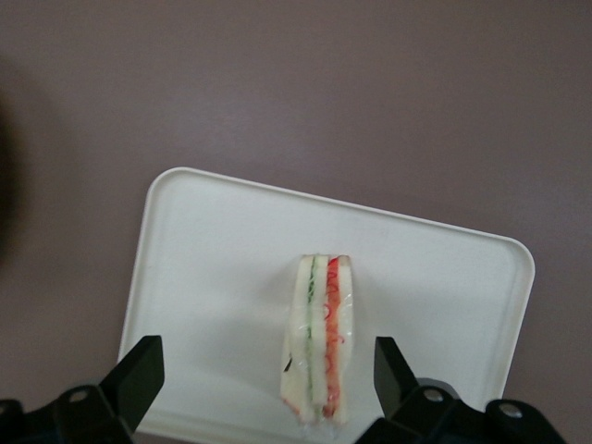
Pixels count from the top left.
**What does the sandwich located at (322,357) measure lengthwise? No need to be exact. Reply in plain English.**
Roughly 14 centimetres at its longest.

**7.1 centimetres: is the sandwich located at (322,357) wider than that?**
no

